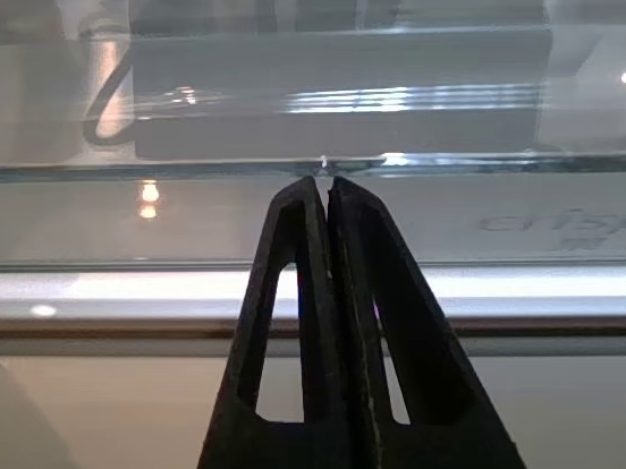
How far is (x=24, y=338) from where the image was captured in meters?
0.247

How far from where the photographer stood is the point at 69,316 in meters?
0.242

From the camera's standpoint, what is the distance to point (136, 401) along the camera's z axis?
0.241 m

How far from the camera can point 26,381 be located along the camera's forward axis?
244mm

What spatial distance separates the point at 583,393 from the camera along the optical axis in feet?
0.794

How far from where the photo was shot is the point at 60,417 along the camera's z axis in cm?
24.0

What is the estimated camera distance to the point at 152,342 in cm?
24.5

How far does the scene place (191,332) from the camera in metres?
0.242
